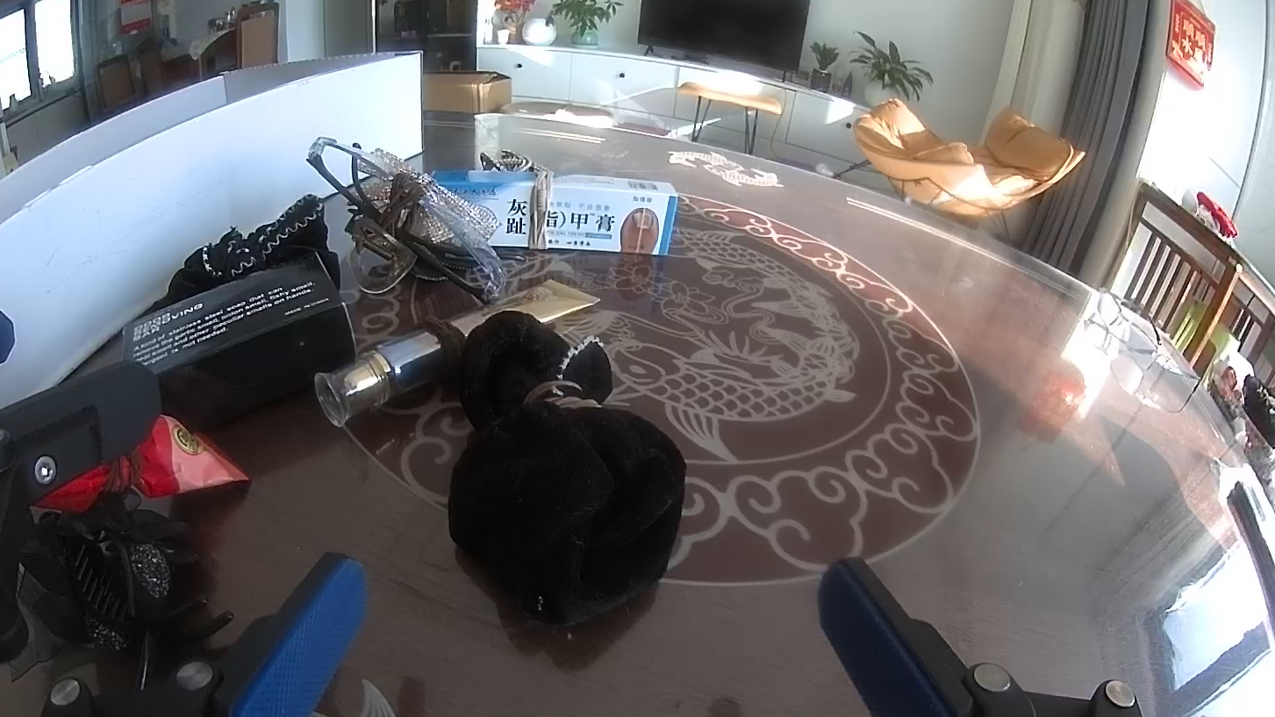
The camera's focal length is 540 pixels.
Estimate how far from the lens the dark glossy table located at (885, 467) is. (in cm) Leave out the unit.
19.7

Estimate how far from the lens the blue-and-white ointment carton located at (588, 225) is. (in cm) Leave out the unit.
29.6

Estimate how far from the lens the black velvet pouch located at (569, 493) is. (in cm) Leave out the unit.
13.4

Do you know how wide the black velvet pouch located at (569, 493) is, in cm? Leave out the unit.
6.6

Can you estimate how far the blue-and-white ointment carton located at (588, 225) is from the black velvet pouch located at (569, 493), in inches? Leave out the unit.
8.0

